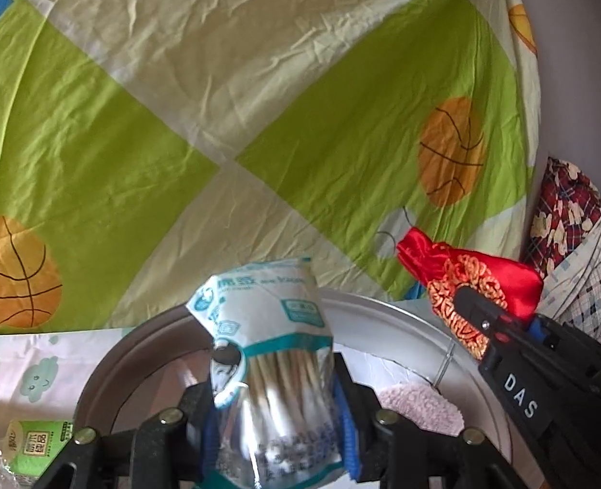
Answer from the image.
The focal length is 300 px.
(1) What is the depth value of pixel x=286, y=485?
Solution: 6.5 cm
(2) So is pixel x=200, y=352 further from the camera than 30 cm, would you say?
Solution: No
(3) Range to pixel x=389, y=105?
Solution: 31.0 cm
